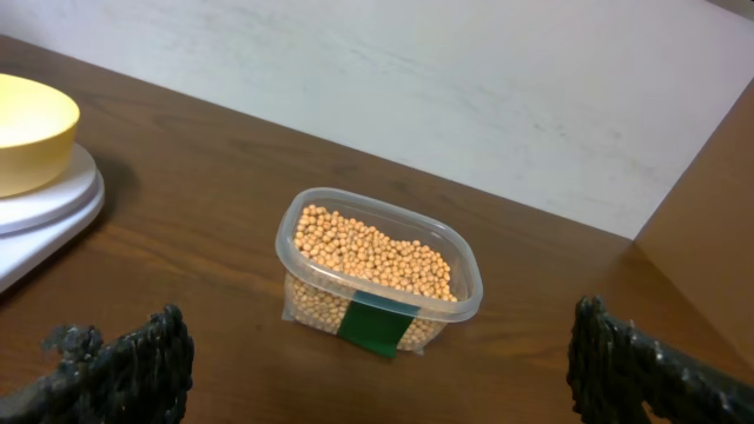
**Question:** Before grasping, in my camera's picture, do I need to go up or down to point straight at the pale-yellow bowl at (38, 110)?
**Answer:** up

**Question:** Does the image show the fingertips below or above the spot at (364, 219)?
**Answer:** below

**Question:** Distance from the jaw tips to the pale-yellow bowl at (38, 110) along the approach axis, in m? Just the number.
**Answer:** 0.229

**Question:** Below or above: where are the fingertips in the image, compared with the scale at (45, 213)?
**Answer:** below

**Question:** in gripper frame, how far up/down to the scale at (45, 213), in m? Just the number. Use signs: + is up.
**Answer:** -0.039

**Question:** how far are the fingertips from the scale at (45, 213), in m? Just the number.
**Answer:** 0.280

